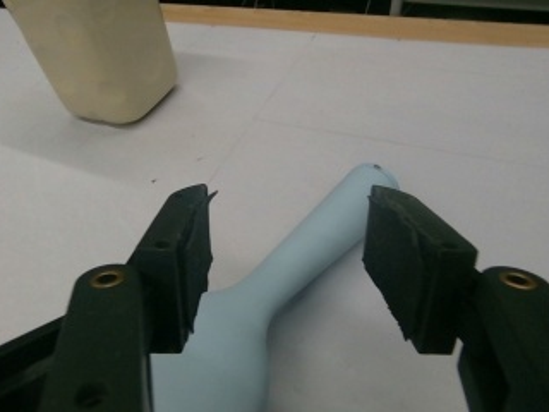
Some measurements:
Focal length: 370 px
sensor-to-handle @ (316, 241) distance	17.4 cm
the handle @ (316, 241)–the cup @ (96, 59) distance	18.9 cm
the spot at pixel (36, 74)–the spot at pixel (136, 115) distance	17.1 cm
deeper of the spot at pixel (26, 311) and the cup @ (96, 59)	the cup @ (96, 59)
the spot at pixel (380, 60)–the spot at pixel (536, 193) distance	16.7 cm
